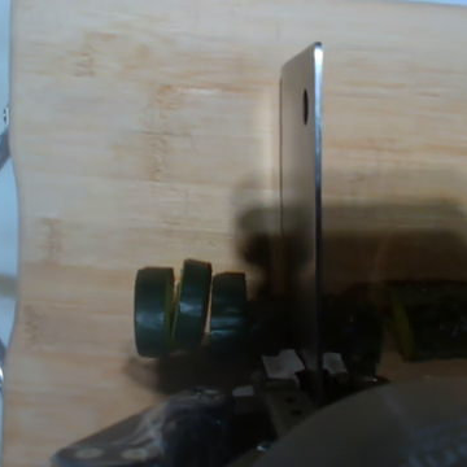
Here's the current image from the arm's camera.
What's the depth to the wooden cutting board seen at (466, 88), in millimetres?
Roughly 238 millimetres

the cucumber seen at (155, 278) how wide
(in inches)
Roughly 0.6 inches

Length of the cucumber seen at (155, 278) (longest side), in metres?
Roughly 0.036 metres

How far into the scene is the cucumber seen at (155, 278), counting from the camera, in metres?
Roughly 0.234 metres

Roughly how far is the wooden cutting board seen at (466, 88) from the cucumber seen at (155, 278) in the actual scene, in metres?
Roughly 0.147 metres

